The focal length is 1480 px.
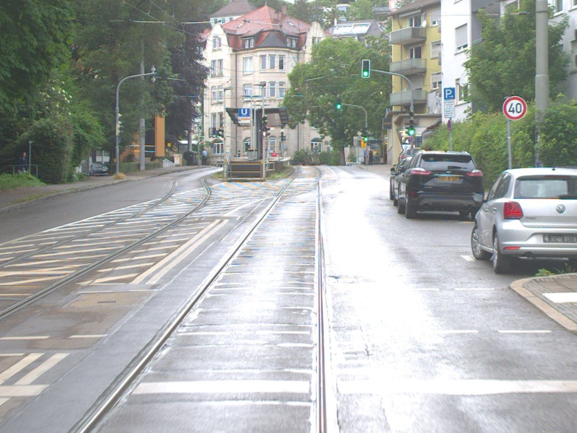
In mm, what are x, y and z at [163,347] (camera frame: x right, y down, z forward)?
(-1149, 1197, 13697)

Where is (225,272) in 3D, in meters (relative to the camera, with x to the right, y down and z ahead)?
(-0.92, 0.82, 21.87)

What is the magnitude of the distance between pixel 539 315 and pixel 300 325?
2721 millimetres

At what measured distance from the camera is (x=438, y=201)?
3599cm

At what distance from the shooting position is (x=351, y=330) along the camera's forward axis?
14.7 metres

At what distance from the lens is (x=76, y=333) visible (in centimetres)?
1479

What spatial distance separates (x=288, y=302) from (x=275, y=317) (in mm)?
1827

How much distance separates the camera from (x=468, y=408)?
10107mm

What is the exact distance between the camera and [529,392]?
1058 centimetres

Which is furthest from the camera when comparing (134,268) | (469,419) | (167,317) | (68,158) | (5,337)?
(68,158)

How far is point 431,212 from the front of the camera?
36.1 metres

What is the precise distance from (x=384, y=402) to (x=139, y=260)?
50.6 ft

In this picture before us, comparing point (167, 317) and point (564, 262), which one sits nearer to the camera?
point (167, 317)

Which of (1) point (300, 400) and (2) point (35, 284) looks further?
(2) point (35, 284)

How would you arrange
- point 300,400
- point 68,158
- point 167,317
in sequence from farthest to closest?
point 68,158 > point 167,317 > point 300,400

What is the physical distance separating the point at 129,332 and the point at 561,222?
736 cm

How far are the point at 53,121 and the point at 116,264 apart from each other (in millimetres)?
50445

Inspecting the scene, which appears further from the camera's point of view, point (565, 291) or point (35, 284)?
point (35, 284)

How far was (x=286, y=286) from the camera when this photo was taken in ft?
63.8

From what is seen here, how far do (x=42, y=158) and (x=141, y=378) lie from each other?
61.4m

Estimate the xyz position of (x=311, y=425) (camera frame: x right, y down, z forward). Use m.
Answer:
(0.15, 1.31, 9.40)

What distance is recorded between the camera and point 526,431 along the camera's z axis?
9.18m

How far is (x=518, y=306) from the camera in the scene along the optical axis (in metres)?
16.9
